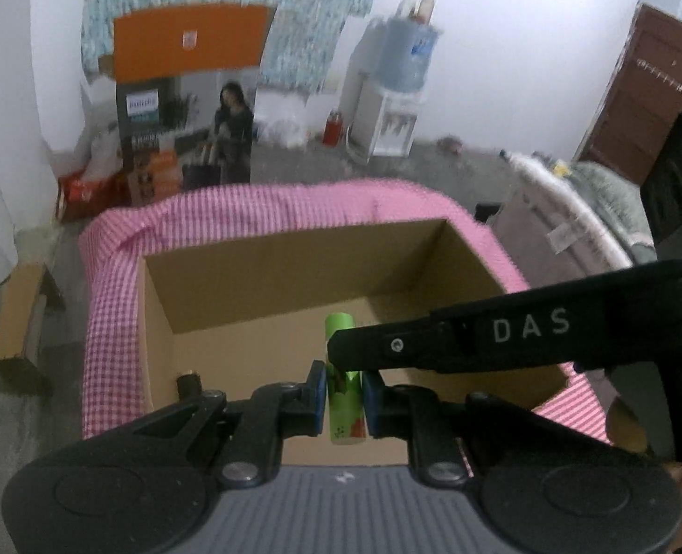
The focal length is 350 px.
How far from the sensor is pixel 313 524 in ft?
0.15

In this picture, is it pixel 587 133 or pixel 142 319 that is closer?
pixel 142 319

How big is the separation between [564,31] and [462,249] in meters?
2.53

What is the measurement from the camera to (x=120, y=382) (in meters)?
0.28

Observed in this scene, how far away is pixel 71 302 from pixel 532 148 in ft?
9.86

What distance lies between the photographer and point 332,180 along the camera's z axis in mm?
1512

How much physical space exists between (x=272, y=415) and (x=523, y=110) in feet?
8.77

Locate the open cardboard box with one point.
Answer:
[154,325]

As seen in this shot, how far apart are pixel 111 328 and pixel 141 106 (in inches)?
32.43

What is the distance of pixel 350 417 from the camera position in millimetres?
131

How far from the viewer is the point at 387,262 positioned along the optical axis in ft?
1.26

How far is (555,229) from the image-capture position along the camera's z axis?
0.66 meters

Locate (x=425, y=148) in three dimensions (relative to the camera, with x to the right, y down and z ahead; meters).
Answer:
(0.515, -0.785, 1.987)

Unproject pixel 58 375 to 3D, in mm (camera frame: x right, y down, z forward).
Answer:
(-751, 253, 669)

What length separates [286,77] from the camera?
1.53 metres

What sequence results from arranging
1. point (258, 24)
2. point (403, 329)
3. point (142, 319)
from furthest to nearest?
point (258, 24) > point (142, 319) > point (403, 329)

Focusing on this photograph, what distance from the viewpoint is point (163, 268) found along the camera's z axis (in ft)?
0.88

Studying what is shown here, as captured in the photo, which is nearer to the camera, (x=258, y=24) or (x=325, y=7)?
(x=258, y=24)

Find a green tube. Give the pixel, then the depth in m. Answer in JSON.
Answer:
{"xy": [343, 407], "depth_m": 0.133}
